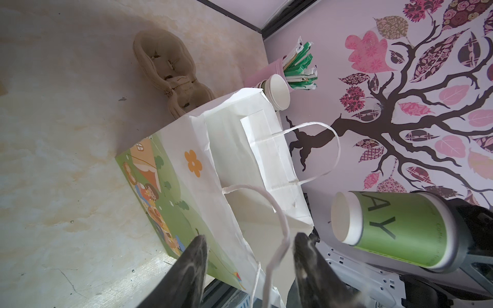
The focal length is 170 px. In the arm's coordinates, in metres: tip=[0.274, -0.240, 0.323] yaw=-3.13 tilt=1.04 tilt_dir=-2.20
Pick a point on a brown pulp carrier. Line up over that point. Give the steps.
Brown pulp carrier: pixel (171, 72)
Spot straight below the gripper: (120, 218)
Error right in the picture ≈ 0.037 m
Error up in the picture ≈ 0.288 m
Picture right, in the arm's axes = (cos(yaw), sin(yaw)) = (cos(-3.13), sin(-3.13)) = (-1.000, -0.012)
Picture up, in the arm's axes = (-sin(yaw), cos(yaw)) = (0.012, -1.000)
Move = error right × picture right + error up × picture up = 0.037 × (-1.000, -0.012) + 0.288 × (0.012, -1.000) = (-0.034, -0.288) m
New position = tip + move = (0.274, -0.240) + (-0.034, -0.288) = (0.240, -0.528) m
Distance to move = √((-0.034)² + (-0.288)²) = 0.290 m
Lined up to begin with (within 0.02 m)? 0.290 ≥ 0.02, so no
